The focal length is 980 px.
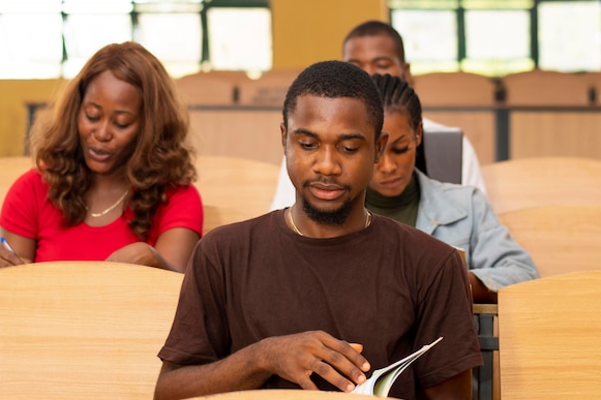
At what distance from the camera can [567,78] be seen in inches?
253

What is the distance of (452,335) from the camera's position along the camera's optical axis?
1680mm

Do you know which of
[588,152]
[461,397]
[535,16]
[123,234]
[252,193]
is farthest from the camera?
[535,16]

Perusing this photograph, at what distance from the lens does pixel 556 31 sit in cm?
826

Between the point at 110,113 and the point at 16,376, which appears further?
the point at 110,113

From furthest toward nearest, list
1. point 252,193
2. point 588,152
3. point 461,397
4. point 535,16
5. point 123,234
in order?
1. point 535,16
2. point 588,152
3. point 252,193
4. point 123,234
5. point 461,397

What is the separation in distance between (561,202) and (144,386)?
1919mm

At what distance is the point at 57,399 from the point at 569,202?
2.03m

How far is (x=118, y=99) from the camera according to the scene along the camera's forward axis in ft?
8.73

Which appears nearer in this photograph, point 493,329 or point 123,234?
point 493,329

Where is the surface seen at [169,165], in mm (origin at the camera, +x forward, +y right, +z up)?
(2681, -359, 93)

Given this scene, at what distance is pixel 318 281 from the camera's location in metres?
1.69

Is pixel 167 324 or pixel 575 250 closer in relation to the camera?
pixel 167 324

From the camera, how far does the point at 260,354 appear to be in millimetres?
1590

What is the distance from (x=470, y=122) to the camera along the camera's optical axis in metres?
5.48

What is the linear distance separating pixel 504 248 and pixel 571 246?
30 cm

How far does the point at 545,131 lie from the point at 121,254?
152 inches

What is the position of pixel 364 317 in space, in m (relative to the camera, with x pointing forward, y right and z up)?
(1.67, 0.11, -0.20)

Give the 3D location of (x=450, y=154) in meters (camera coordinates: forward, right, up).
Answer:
(2.88, 0.44, 0.13)

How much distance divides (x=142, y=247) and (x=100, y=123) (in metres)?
0.50

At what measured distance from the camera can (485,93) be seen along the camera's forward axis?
6201mm

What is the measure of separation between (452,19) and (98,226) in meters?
6.22

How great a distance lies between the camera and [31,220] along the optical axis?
2.65 m
